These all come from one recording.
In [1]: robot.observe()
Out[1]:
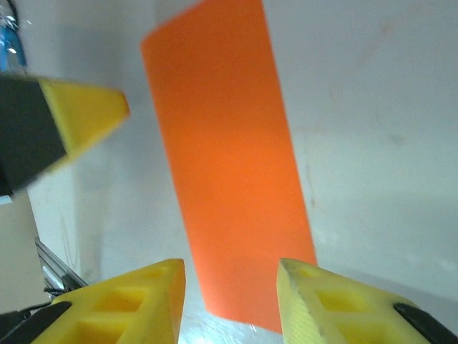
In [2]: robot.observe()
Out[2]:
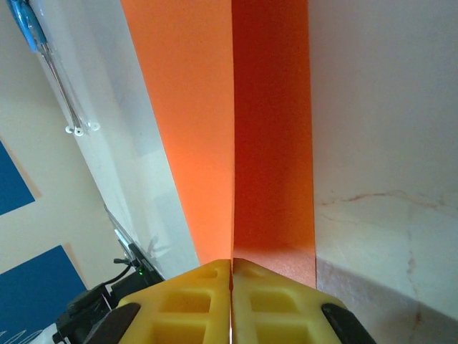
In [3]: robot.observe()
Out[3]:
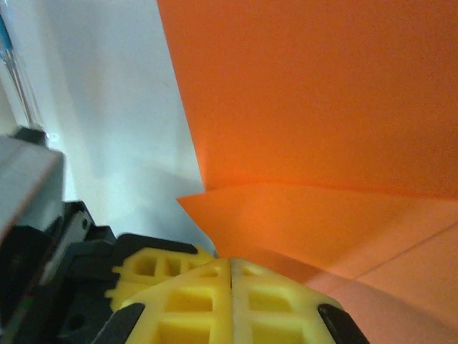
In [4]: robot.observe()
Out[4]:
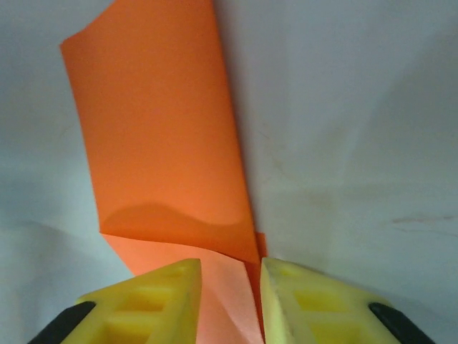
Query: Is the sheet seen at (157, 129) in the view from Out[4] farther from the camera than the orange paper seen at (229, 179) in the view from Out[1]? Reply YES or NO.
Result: NO
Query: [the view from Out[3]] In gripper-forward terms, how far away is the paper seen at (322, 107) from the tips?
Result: 1.2 cm
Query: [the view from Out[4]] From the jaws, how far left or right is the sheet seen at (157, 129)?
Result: 3.2 cm left
